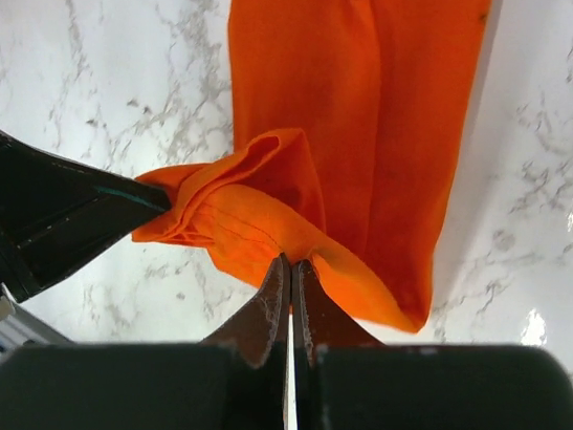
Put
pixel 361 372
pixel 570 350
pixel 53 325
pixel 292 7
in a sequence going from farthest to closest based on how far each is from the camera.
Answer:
pixel 53 325 → pixel 292 7 → pixel 570 350 → pixel 361 372

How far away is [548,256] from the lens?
0.745 feet

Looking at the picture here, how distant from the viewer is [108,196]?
20.7 centimetres

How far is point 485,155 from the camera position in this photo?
23.3cm

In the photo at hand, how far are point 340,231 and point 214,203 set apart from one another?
0.100 m

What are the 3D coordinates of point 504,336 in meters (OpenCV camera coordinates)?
(0.135, 0.075, 0.248)

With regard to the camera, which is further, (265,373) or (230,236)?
(230,236)

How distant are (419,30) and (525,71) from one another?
0.201 ft

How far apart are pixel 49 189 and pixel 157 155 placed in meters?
0.188

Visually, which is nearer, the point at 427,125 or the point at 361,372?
the point at 361,372

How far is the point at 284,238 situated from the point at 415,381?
13.0 cm

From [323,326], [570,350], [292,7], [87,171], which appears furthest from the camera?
[292,7]

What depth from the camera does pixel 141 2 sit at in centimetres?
34.2

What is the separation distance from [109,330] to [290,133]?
0.383 m

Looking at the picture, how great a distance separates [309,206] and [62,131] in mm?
346

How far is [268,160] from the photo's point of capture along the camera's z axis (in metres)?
0.197

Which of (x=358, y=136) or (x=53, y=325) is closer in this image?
(x=358, y=136)

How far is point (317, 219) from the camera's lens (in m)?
0.217

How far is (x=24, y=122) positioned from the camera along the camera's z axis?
46.9cm

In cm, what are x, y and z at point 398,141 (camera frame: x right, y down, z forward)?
(6.9, -4.5, 25.0)

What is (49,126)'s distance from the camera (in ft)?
1.463

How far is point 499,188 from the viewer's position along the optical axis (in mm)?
233

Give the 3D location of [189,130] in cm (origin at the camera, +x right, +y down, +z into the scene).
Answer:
(-8.1, -7.1, 34.5)
